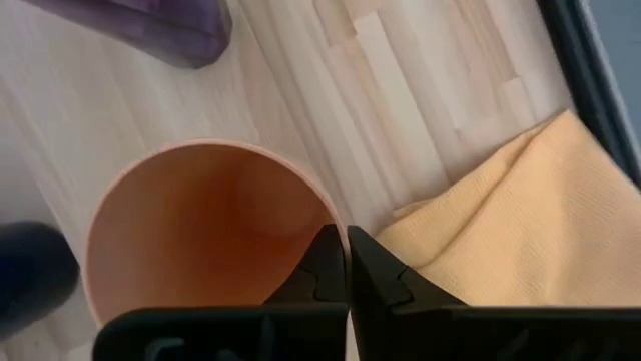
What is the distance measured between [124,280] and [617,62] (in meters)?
0.40

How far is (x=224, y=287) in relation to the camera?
0.457 ft

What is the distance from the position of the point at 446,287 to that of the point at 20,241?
34.1cm

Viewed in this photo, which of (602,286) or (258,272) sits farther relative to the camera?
(602,286)

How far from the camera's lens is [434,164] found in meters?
0.29

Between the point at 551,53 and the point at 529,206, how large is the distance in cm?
13.9

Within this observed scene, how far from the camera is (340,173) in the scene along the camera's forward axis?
29.1cm

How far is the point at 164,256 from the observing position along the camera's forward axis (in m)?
0.12

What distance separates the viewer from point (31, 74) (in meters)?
0.24

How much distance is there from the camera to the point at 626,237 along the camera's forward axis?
26.0 centimetres

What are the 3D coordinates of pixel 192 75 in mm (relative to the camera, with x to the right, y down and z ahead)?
(-95, -80, 242)

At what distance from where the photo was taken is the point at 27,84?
23.9cm

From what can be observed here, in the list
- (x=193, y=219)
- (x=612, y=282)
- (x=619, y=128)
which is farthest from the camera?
(x=619, y=128)

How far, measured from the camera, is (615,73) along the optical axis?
283 mm

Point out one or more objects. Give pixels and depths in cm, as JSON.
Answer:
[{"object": "orange cup", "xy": [205, 231], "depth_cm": 15.4}]

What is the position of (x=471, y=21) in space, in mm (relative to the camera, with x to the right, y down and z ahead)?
(134, -142, 283)

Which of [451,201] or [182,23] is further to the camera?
[451,201]

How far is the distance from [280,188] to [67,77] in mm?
193
